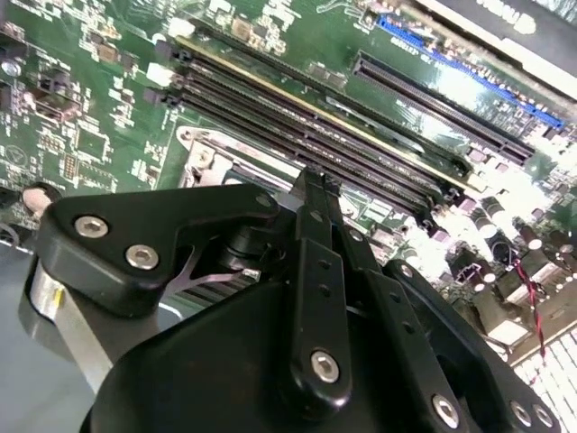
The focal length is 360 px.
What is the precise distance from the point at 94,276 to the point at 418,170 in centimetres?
15.0

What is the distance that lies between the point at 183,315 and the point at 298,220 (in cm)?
16.2

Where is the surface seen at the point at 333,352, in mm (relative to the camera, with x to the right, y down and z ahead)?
(8, 25, 66)

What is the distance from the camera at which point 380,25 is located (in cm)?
14.2

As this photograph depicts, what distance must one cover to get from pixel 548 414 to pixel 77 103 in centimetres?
21.5

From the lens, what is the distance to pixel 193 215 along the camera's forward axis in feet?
0.295

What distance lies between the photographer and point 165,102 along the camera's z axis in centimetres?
15.8

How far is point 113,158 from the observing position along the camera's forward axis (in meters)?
0.191

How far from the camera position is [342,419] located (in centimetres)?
6.2

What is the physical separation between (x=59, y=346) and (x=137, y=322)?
0.024 metres

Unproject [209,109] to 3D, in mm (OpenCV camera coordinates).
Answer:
(-36, -49, 166)

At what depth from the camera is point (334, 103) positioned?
144 millimetres

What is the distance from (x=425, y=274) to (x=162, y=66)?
17.7 cm

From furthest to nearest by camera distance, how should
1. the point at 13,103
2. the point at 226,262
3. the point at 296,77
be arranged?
1. the point at 13,103
2. the point at 296,77
3. the point at 226,262

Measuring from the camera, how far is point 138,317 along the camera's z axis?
72 mm

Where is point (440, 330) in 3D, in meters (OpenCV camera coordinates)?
(0.043, 0.033, 0.101)

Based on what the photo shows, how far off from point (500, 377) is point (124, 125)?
0.185 m

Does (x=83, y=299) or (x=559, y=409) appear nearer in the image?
(x=83, y=299)

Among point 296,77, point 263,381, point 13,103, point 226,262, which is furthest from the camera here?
point 13,103

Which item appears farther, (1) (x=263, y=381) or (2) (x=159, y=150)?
(2) (x=159, y=150)

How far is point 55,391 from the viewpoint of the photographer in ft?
0.585

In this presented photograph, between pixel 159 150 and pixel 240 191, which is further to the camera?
pixel 159 150

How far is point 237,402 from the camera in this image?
2.25 inches
